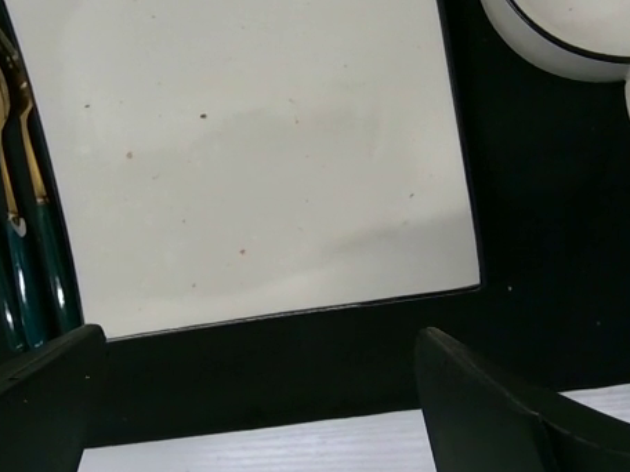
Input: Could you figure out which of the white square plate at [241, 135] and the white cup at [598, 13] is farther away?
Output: white square plate
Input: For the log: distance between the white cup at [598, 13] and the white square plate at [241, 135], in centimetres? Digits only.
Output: 16.0
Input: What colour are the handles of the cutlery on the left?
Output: The cutlery handles are dark green.
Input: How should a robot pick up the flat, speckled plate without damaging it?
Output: It should grip the plate gently by an edge and keep it level, as it may chip or break if dropped.
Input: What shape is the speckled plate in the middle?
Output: The plate is square.
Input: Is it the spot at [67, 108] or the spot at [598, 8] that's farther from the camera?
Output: spot at [67, 108]
